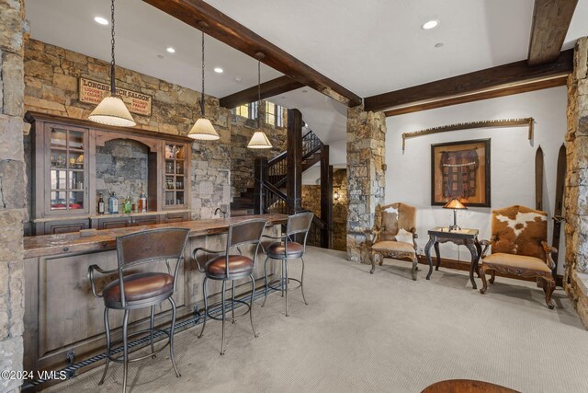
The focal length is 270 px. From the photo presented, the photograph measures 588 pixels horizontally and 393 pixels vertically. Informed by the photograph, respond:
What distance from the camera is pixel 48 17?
2.88 metres

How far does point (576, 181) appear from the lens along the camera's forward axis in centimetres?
296

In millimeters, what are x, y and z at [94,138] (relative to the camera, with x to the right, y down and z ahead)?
(-2677, -775, 3607)

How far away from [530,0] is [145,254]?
12.0ft

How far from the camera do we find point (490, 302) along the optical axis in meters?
3.16

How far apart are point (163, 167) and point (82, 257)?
2.60m

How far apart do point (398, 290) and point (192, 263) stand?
102 inches

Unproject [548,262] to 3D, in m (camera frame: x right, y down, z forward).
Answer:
(2.91, 0.76, 3.09)

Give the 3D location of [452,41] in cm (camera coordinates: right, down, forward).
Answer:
(176, -171, 299)

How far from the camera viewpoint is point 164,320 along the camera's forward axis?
2432mm

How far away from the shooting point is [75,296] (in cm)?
193

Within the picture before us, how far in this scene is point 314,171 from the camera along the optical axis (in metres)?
8.19

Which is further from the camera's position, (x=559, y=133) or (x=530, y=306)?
(x=559, y=133)

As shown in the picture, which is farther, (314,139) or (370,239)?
(314,139)

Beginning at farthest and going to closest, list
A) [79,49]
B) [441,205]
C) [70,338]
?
1. [441,205]
2. [79,49]
3. [70,338]

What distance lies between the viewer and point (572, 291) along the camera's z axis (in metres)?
3.05

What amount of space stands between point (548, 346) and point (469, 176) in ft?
8.80

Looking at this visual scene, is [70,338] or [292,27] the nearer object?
[70,338]

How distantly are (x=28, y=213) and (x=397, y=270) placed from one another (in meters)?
5.06

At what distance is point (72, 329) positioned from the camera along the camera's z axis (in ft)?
6.27

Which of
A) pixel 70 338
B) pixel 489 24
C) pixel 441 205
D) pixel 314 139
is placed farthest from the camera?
pixel 314 139

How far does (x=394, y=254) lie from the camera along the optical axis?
4.07 m

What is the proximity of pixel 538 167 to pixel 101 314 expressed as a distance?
536cm
